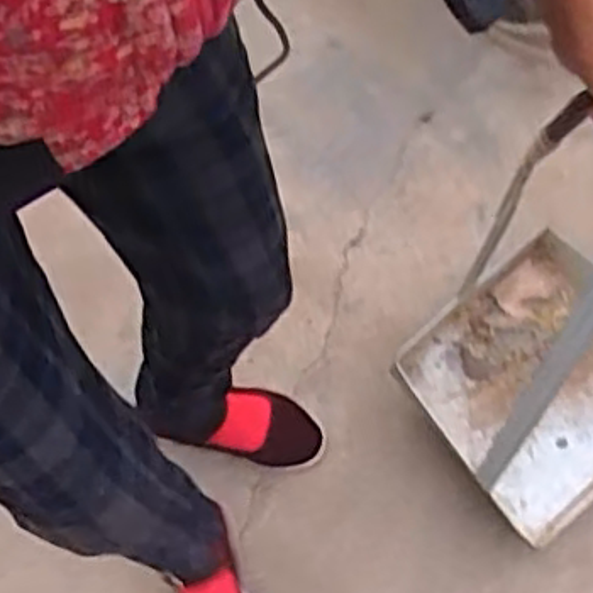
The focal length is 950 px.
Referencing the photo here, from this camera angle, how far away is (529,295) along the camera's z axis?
1.165 m

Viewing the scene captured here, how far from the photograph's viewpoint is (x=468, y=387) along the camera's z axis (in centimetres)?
112.6

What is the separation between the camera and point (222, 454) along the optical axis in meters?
1.198

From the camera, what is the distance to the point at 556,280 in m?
1.168

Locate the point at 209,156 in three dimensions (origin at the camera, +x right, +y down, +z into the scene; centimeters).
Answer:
(-5.7, -9.3, 68.4)

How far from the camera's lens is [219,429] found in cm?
116.5

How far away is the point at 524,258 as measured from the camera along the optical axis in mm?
1172

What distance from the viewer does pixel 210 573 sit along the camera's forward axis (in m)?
1.046

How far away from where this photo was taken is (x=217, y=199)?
2.304 feet

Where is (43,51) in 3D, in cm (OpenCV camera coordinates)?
(-6.4, -6.2, 26.7)

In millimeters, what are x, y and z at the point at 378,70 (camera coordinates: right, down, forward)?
(126, -325, 1435)

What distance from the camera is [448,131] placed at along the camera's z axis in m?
1.388

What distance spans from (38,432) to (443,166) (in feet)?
2.855
